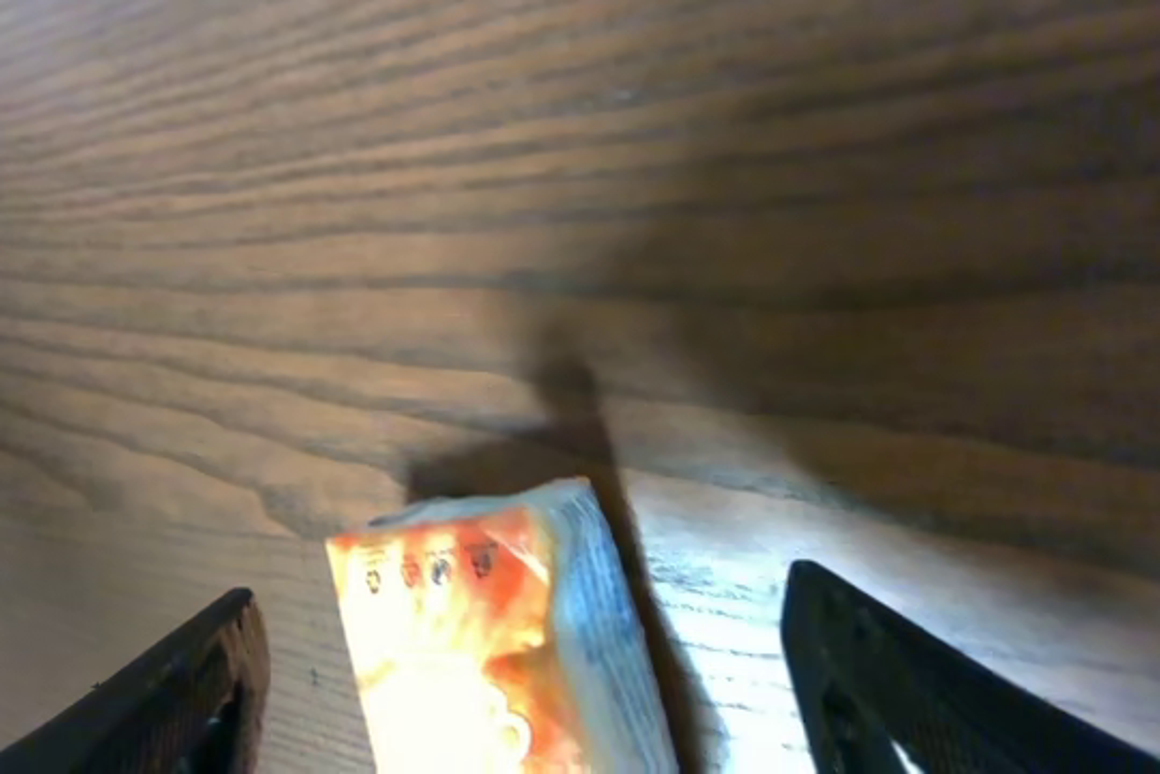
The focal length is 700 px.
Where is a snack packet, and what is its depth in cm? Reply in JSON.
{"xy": [495, 635], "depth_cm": 11.0}
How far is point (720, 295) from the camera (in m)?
0.122
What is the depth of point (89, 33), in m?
0.203
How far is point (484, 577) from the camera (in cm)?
11.2
